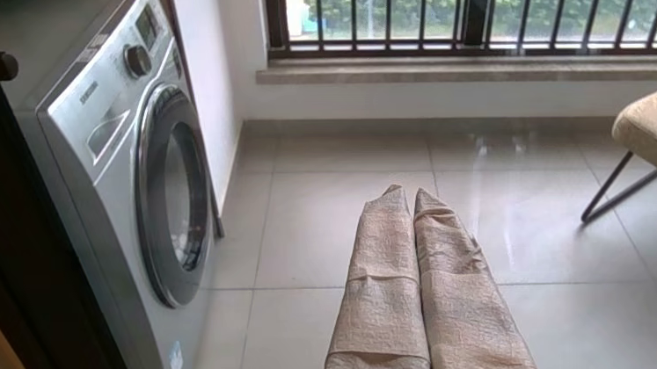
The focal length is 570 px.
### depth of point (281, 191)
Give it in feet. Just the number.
6.6

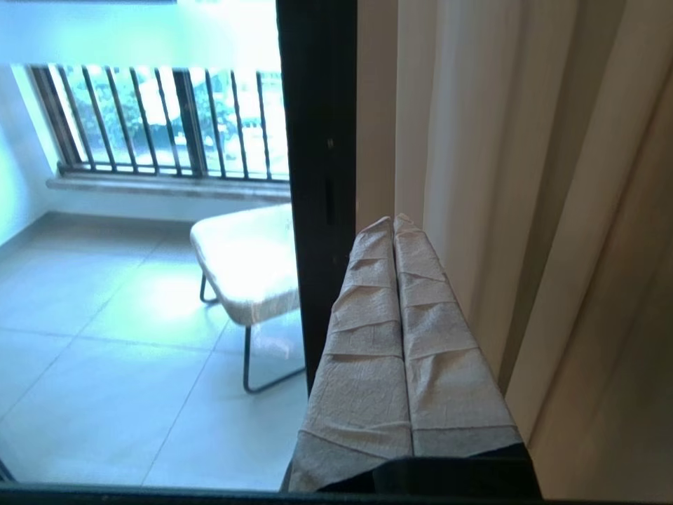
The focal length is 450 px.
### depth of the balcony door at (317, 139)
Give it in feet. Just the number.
1.8

